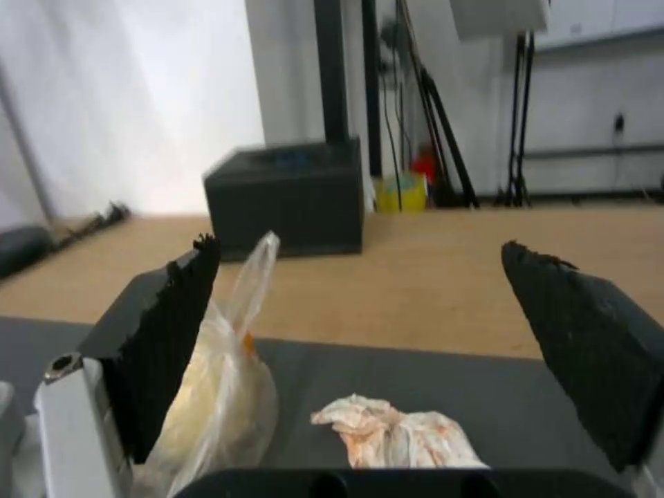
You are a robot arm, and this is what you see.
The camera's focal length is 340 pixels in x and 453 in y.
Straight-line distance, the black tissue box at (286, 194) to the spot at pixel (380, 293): 14.1 centimetres.
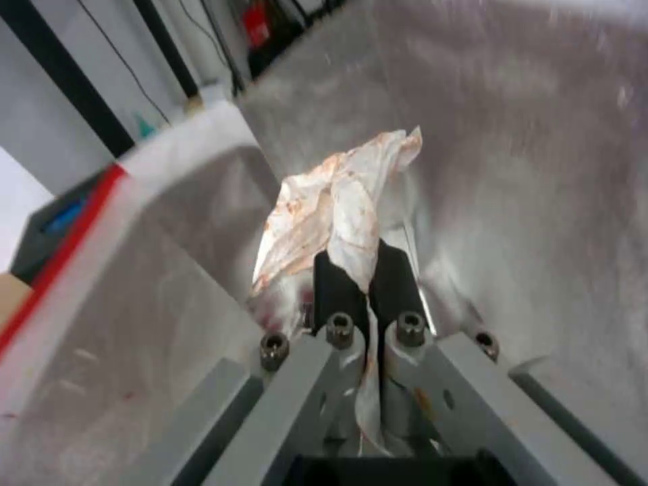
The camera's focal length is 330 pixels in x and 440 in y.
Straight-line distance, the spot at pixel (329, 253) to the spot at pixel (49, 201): 84.0 centimetres.
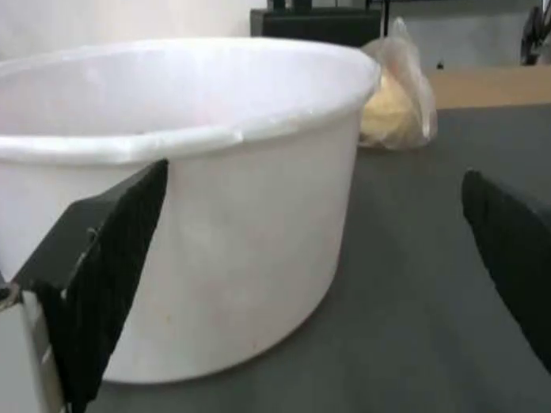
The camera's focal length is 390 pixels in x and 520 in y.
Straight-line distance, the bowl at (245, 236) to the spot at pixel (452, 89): 55.3 centimetres.
